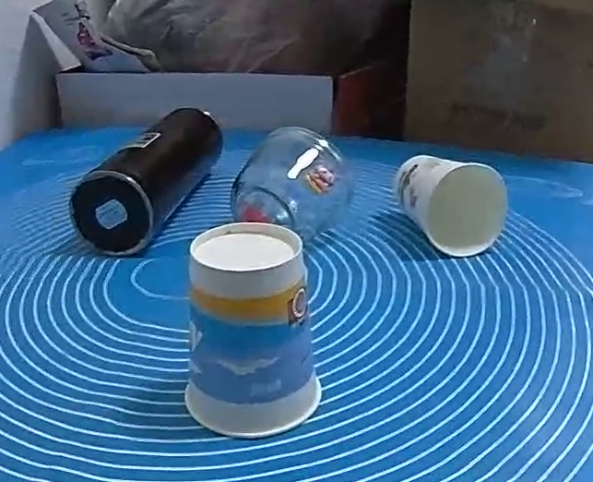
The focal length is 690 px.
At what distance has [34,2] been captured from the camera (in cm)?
78.9

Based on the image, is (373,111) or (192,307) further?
(373,111)

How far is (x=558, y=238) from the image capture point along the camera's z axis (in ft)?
1.701

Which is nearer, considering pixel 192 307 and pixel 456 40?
pixel 192 307

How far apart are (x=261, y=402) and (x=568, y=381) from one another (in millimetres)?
170

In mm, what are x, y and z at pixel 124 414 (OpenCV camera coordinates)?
(-87, 85, 332)

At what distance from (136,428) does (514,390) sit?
0.196m

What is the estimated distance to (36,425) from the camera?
0.323 meters

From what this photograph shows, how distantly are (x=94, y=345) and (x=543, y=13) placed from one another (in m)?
0.577

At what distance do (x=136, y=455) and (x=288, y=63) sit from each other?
0.564 metres

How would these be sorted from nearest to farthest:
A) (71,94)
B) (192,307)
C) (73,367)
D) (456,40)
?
(192,307) → (73,367) → (456,40) → (71,94)

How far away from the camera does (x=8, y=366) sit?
0.370 meters

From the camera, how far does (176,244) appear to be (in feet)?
1.669

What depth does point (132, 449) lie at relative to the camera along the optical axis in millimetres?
309

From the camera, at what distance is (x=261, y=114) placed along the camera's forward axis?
0.762 metres

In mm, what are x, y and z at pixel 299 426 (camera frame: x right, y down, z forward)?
(1, 88, 323)

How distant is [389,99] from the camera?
84.0cm

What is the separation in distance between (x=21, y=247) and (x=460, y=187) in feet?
1.091

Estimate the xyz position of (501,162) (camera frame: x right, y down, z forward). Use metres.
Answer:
(0.207, -0.084, 0.685)

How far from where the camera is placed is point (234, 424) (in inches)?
12.42

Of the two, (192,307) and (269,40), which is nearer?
(192,307)

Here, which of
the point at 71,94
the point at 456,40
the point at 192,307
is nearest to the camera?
the point at 192,307

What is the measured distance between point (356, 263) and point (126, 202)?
6.53 inches
